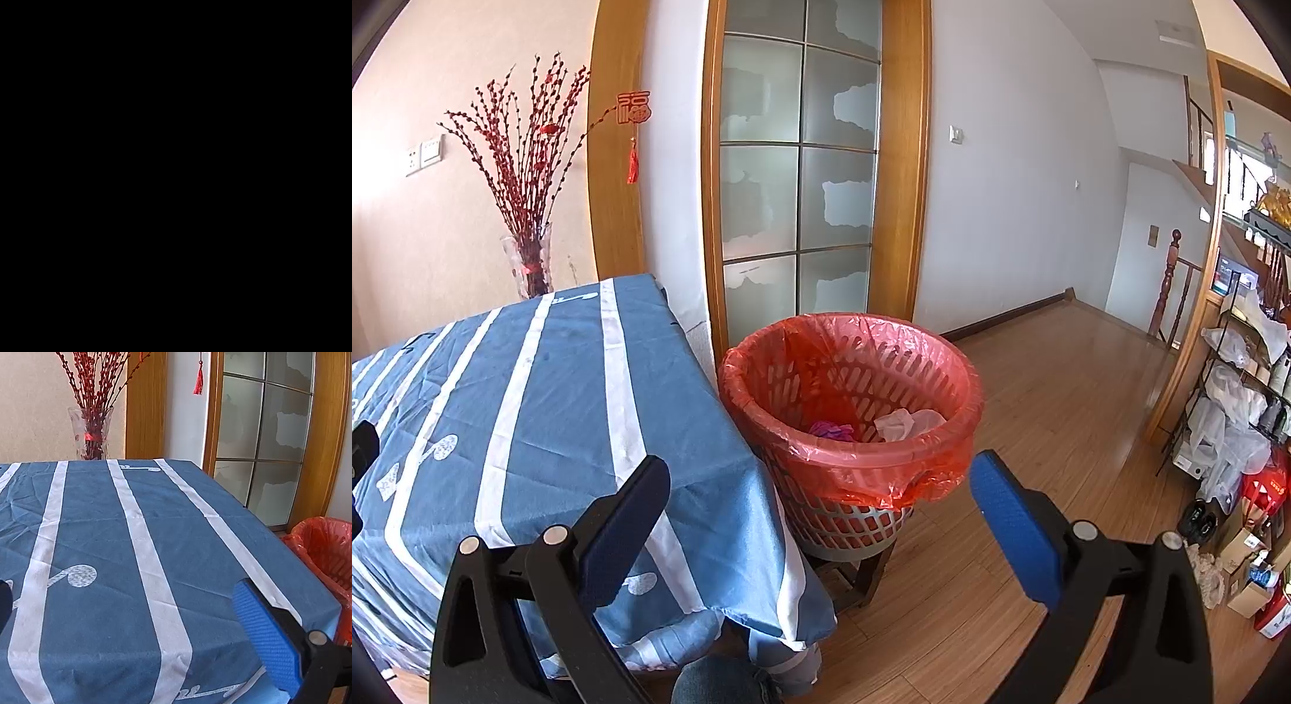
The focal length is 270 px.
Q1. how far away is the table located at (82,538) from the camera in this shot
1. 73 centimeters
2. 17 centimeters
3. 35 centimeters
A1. 3.

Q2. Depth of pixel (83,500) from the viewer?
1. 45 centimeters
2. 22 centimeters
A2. 1.

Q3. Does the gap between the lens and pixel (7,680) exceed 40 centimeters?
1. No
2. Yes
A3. 1.

